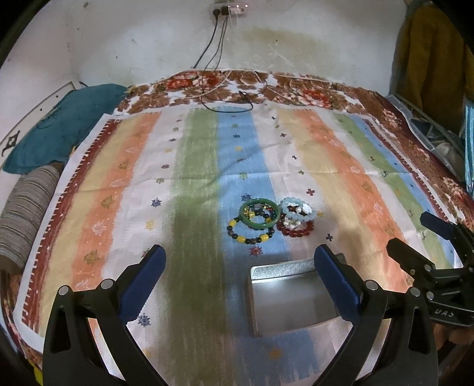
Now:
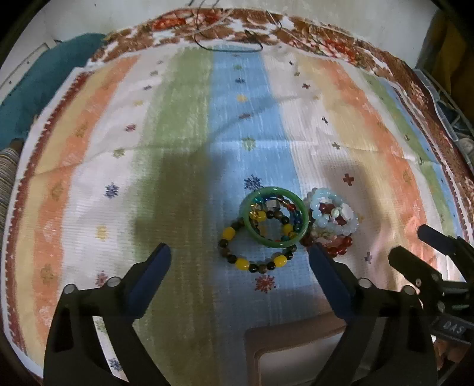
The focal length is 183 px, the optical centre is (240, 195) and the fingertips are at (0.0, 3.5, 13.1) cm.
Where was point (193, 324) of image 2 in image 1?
[210, 274]
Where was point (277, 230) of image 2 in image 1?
[262, 221]
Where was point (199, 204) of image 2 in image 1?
[214, 209]
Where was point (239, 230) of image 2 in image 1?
[238, 221]
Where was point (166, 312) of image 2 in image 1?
[193, 266]
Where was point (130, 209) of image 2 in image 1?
[171, 212]
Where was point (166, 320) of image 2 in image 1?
[193, 271]
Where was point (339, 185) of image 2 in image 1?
[303, 195]
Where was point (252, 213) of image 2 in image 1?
[246, 213]
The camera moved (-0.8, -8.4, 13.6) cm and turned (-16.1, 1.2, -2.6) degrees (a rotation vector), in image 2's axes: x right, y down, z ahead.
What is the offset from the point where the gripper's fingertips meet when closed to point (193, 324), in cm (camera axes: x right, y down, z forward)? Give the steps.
Match in image 1: (210, 274)
Lens distortion: too large to triangulate
Depth by eye ≈ 14.4 cm
Right of the camera ≈ -4.7 cm
Down from the camera ≈ 12.8 cm
Offset = (right, down, depth) - fingertips = (-4.7, 12.8, 14.4) - (0.0, 3.5, 13.1) = (-4.7, 9.3, 1.3) cm
Would closing now pinch that exact spot? no
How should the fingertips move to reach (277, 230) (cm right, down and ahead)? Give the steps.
Match in image 1: (262, 221)
Lens distortion: small
Corrected for the turn = (262, 221) rotated by (16.1, -1.2, 2.6) degrees = (258, 170)
Disparity in y = 170 - 230 = -60 px
Pixels from centre = 170 - 195 = -25 px
Depth = (focal length × move down - pixels from centre × move ahead) / disparity = (183 × (-8.4) - (-25) × 13.6) / (-60) = (-1537.2 - (-340)) / (-60) = -1197.2 / (-60) = 20.0 cm
Right of the camera ≈ 4.2 cm
Down from the camera ≈ 3.9 cm
Offset = (right, down, depth) - fingertips = (4.2, 3.9, 20.0) - (0.0, 3.5, 13.1) = (4.2, 0.4, 6.9) cm
Would closing now pinch that exact spot? no
